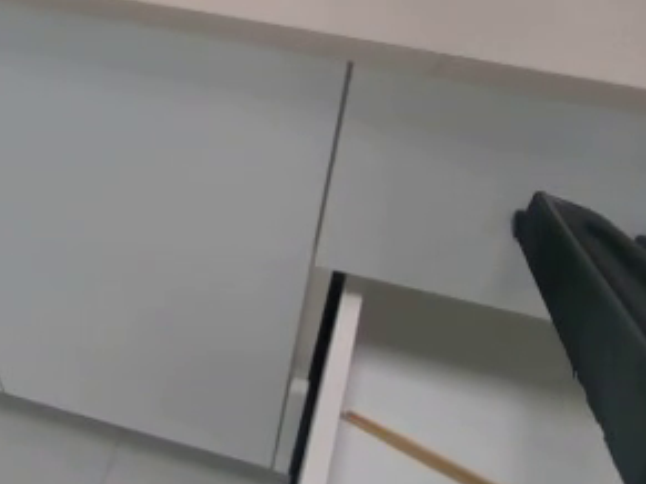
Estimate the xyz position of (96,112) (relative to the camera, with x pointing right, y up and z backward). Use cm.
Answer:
(-16.0, 9.2, -49.1)

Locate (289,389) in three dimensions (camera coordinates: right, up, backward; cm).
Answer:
(-3.5, -14.6, -71.6)

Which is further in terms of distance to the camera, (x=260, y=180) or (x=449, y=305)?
(x=449, y=305)

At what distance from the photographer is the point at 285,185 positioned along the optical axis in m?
0.513

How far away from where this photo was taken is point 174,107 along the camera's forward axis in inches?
18.71

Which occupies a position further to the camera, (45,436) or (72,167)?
(45,436)

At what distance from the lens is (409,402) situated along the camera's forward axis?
732 mm

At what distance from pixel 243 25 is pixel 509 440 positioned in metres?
0.500

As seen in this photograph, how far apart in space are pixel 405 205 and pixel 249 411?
1.164 feet

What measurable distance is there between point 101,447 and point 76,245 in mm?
457

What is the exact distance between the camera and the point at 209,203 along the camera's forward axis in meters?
0.540

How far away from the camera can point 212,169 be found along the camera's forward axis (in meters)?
0.513

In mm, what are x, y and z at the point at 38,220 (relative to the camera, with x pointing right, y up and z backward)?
(-246, 19, -593)

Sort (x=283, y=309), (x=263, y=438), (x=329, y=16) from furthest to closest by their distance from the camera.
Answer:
1. (x=263, y=438)
2. (x=283, y=309)
3. (x=329, y=16)

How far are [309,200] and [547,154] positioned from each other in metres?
0.158

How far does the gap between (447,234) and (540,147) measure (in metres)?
0.096

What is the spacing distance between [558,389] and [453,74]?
1.507 ft

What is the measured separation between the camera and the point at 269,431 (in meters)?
0.785

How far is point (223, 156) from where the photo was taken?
501 mm

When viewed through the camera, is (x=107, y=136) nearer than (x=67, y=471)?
Yes

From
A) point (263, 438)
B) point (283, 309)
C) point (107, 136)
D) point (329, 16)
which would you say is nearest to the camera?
point (329, 16)

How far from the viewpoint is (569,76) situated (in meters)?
0.402

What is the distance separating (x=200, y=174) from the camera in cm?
51.8
